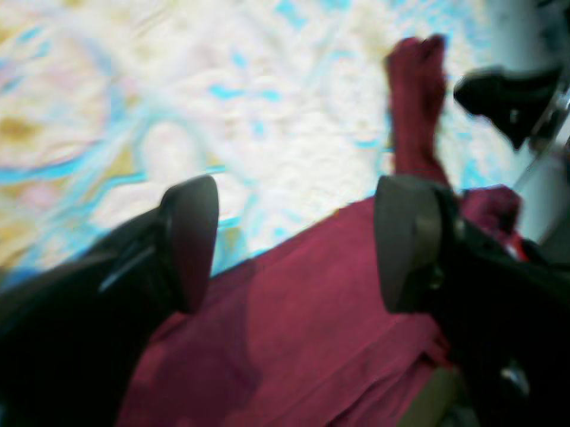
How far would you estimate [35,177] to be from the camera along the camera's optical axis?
143 millimetres

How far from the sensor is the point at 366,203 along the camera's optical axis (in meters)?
0.284

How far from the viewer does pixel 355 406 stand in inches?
8.99

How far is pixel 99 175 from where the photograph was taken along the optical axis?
0.158 metres

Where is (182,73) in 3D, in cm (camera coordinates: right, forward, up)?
(-5.8, 19.0, 8.0)

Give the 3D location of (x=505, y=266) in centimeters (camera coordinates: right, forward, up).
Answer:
(4.5, 6.2, -1.1)

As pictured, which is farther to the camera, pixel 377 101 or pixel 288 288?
pixel 377 101

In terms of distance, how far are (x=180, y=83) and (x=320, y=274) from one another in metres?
0.152

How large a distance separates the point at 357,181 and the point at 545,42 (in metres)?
1.123

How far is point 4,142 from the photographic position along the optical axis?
0.138m

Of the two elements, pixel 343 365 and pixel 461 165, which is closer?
pixel 343 365

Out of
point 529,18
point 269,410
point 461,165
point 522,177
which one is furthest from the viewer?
point 529,18

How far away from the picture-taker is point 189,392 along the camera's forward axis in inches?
6.47

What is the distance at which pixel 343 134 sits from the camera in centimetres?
27.6

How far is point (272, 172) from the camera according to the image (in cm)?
22.3

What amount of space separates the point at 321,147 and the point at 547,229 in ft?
2.487

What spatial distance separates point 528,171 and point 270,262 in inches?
27.26

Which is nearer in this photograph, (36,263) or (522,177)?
(36,263)

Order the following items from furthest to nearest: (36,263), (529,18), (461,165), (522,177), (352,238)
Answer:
(529,18) > (522,177) > (461,165) > (352,238) > (36,263)

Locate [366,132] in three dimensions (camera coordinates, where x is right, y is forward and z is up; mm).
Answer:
(76, 298, 76)

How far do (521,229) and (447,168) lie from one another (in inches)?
12.85

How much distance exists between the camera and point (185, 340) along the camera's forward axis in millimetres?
168

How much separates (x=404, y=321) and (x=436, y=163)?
0.619 feet
